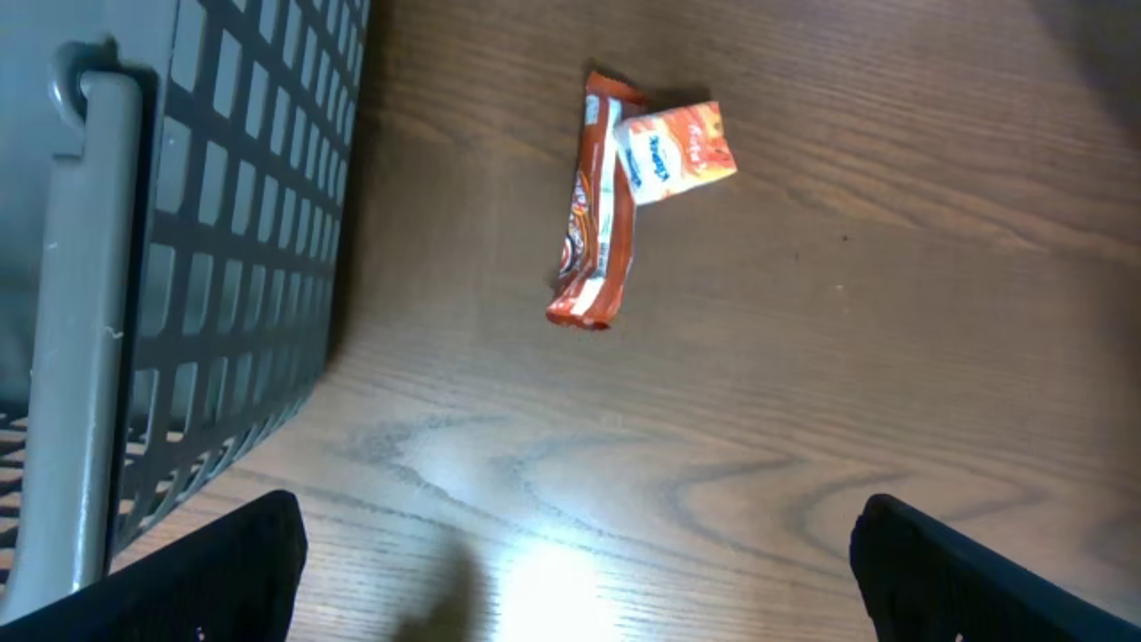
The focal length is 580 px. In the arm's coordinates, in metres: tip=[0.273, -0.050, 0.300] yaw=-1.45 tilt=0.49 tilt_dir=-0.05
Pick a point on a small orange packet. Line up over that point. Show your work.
Small orange packet: pixel (669, 152)
Spot straight below the gripper: (531, 380)
Gap right in the picture ≈ 0.082 m
Gap up in the picture ≈ 0.147 m
Picture right, in the arm's axes = (cos(yaw), sin(yaw)) = (cos(-1.45), sin(-1.45)) = (0.121, -0.993)
Picture up, in the arm's axes = (-sin(yaw), cos(yaw)) = (0.993, 0.121)
Move = gap right × picture right + gap up × picture up = 0.082 × (0.121, -0.993) + 0.147 × (0.993, 0.121) = (0.156, -0.064) m
Goal = tip + move = (0.273, -0.050) + (0.156, -0.064) = (0.429, -0.114) m
Distance to move = √(0.156² + (-0.064)²) = 0.169 m
Lined up to begin with (within 0.02 m)? 0.169 ≥ 0.02, so no
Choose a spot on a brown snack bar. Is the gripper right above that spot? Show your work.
Brown snack bar: pixel (592, 214)
Spot straight below the gripper: (531, 380)
Gap right in the picture ≈ 0.038 m
Gap up in the picture ≈ 0.110 m
Picture right, in the arm's axes = (cos(yaw), sin(yaw)) = (cos(-1.45), sin(-1.45)) = (0.121, -0.993)
Picture up, in the arm's axes = (-sin(yaw), cos(yaw)) = (0.993, 0.121)
Move = gap right × picture right + gap up × picture up = 0.038 × (0.121, -0.993) + 0.110 × (0.993, 0.121) = (0.114, -0.024) m
Goal = tip + move = (0.273, -0.050) + (0.114, -0.024) = (0.387, -0.074) m
Distance to move = √(0.114² + (-0.024)²) = 0.116 m
Lined up (within 0.02 m)? 0.116 ≥ 0.02, so no
